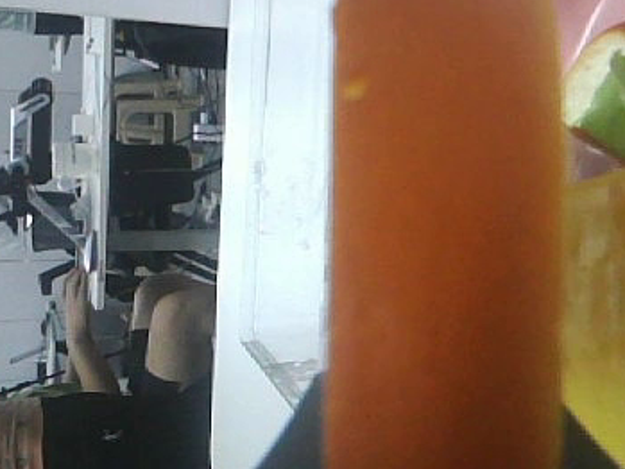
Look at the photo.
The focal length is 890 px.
Input: Could you estimate how far the spot at (414, 459) is from the camera?
Output: Approx. 7 centimeters
Input: Tell me if the spot at (136, 303) is nearer to the camera than 370 centimeters.
Output: Yes
Input: What is the Euclidean distance between the spot at (194, 176) and the spot at (414, 459)?
Output: Approx. 264 centimeters
